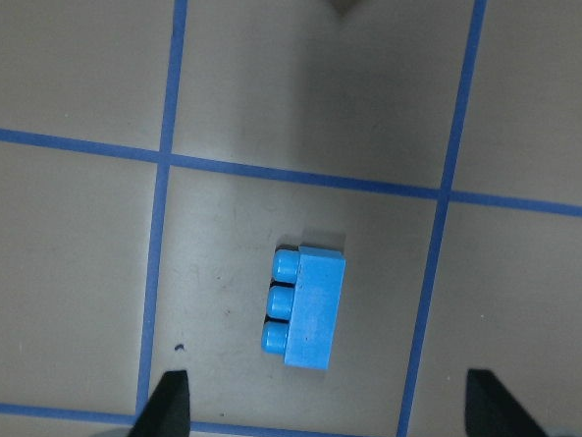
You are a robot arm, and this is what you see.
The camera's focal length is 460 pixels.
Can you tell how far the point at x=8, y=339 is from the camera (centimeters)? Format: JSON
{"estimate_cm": 39.4}
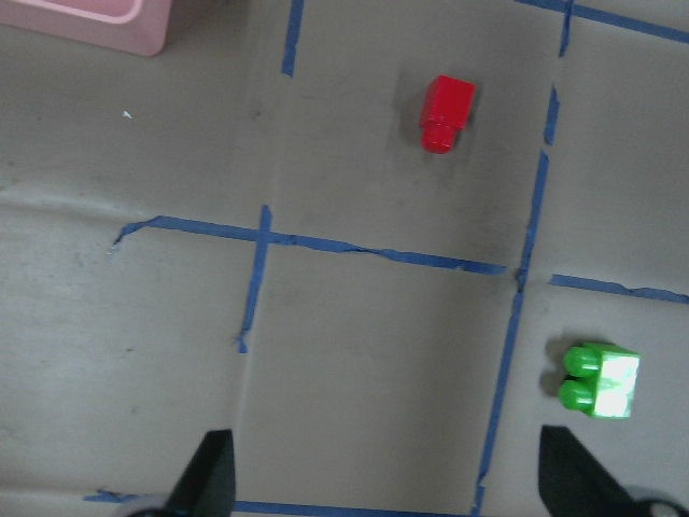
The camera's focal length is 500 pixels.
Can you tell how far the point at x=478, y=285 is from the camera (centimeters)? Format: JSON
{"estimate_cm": 45.5}
